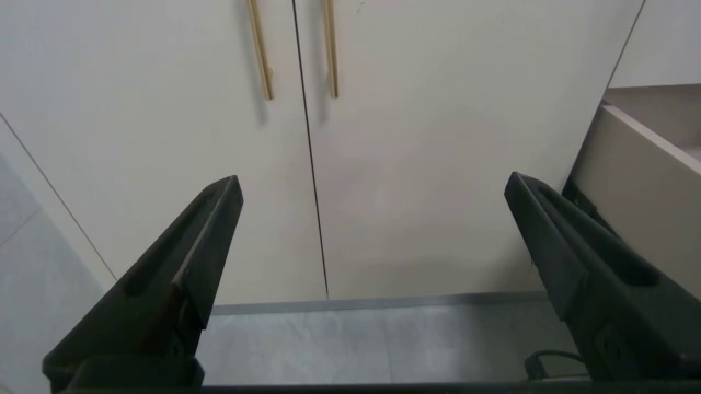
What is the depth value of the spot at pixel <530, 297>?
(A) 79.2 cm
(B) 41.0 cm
A

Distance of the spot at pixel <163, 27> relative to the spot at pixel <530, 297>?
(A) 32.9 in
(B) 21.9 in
A

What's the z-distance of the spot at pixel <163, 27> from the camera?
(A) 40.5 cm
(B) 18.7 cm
A

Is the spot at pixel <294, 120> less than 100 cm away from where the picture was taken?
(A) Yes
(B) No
A

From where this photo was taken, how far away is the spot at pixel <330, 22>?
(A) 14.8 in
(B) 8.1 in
A

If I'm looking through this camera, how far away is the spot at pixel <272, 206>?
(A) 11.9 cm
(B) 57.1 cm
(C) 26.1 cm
B

